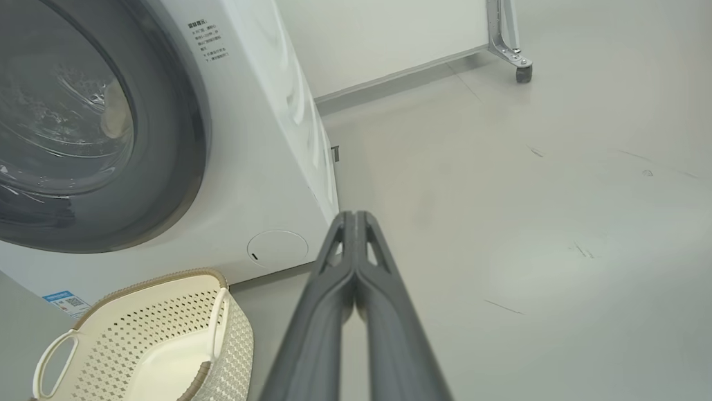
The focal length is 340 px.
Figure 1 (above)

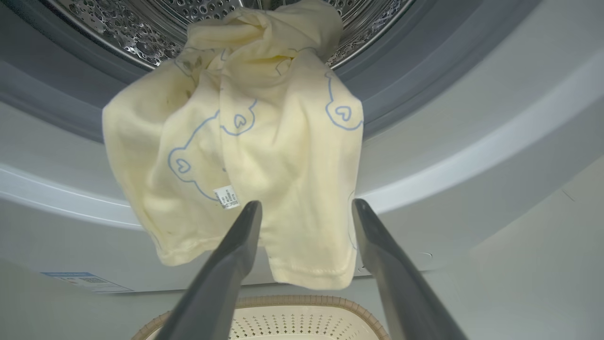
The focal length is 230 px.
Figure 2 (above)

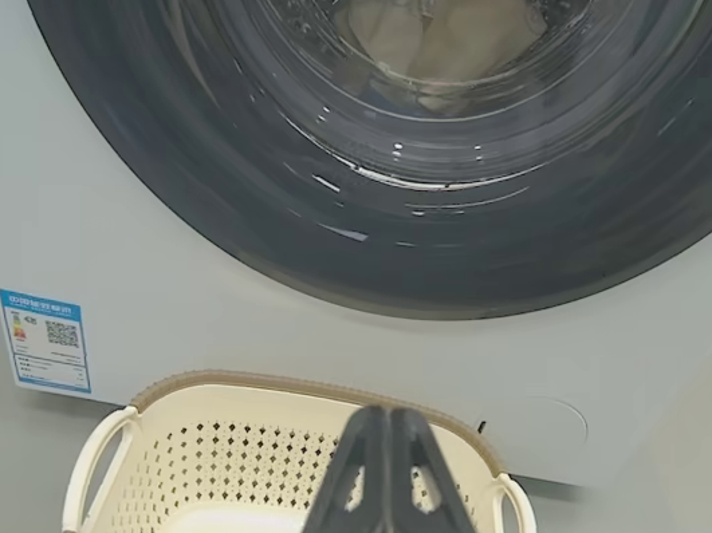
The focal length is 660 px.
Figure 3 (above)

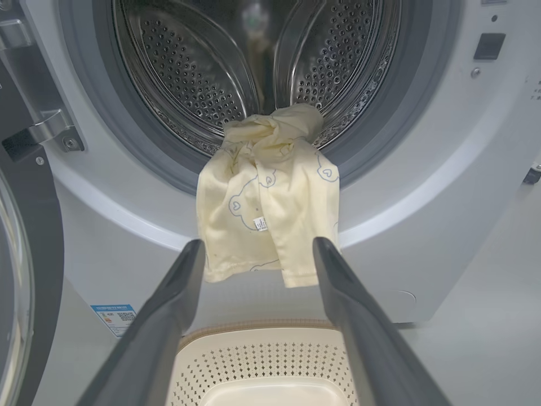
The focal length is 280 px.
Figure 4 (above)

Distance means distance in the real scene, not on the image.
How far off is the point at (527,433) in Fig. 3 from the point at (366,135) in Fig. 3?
roughly 12.4 inches
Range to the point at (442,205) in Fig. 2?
Approximately 7.8 inches.
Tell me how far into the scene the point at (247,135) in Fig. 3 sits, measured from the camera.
About 17.4 inches.
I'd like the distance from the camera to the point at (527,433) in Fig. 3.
About 23.1 inches from the camera.
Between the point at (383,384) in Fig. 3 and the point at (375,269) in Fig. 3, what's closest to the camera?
the point at (375,269) in Fig. 3
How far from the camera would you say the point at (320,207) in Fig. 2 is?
Around 4.8 inches.
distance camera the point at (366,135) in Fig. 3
The point at (366,135) in Fig. 3 sits about 17.6 inches away.
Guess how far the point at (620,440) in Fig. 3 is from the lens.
Close to 22.7 inches.
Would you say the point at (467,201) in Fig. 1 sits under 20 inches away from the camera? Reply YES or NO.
NO
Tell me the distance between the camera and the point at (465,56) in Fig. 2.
About 4.2 inches from the camera.
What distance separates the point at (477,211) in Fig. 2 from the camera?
That's 8.5 inches.
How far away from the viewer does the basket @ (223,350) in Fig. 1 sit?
Around 17.4 inches.
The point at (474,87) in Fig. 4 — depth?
Estimated at 9.7 inches.
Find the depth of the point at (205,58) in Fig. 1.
Looks like 15.6 inches.
